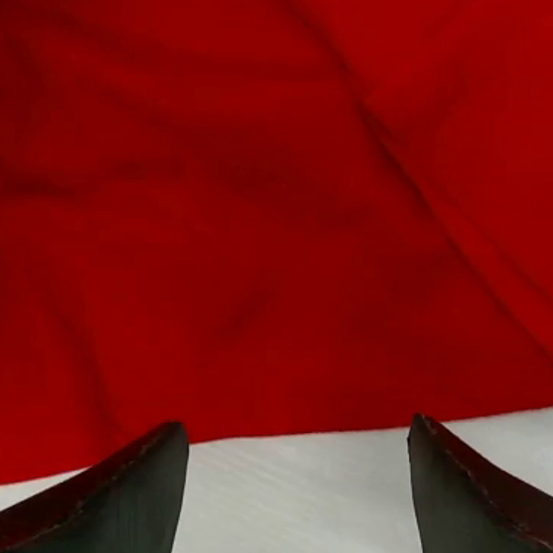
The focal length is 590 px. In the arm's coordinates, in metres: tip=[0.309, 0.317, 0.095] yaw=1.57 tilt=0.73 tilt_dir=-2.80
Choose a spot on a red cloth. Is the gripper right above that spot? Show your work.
Red cloth: at (227, 212)
Going straight down, the gripper lands at: (354, 377)
Offset right in the image ≈ -0.044 m
Offset up in the image ≈ 0.056 m
Image right, in the arm's axes = (cos(yaw), sin(yaw)) = (cos(1.57), sin(1.57)) = (0.001, 1.000)
Image up, in the arm's axes = (-sin(yaw), cos(yaw)) = (-1.000, 0.001)
Move = offset right × image right + offset up × image up = -0.044 × (0.001, 1.000) + 0.056 × (-1.000, 0.001) = (-0.056, -0.044) m
Goal = tip + move = (0.309, 0.317) + (-0.056, -0.044) = (0.253, 0.273) m
Length of the move = √((-0.056)² + (-0.044)²) = 0.071 m
Lined up (within 0.02 m)? 0.071 ≥ 0.02, so no
